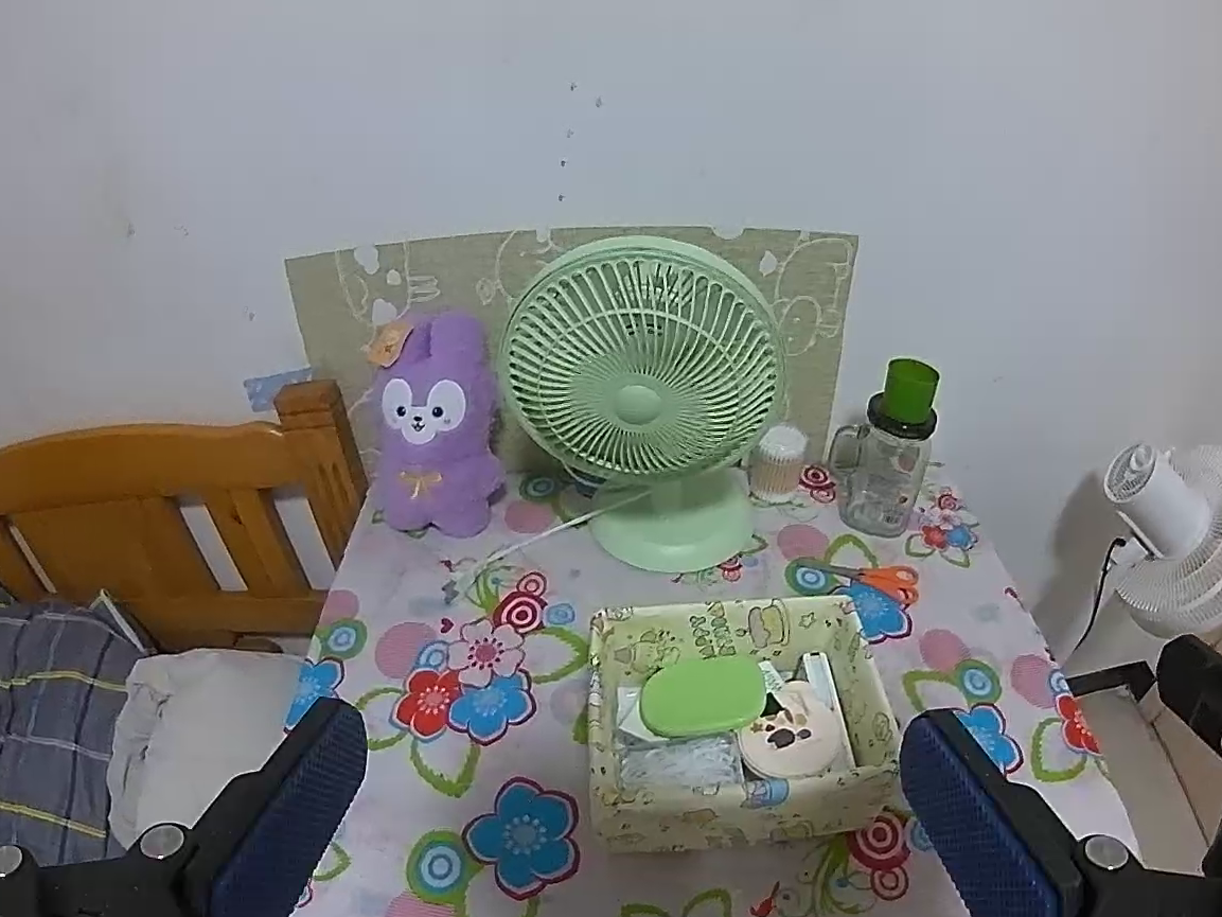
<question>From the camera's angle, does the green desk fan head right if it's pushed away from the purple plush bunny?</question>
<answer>yes</answer>
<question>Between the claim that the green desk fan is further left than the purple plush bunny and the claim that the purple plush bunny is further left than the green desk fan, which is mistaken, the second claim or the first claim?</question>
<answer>the first claim</answer>
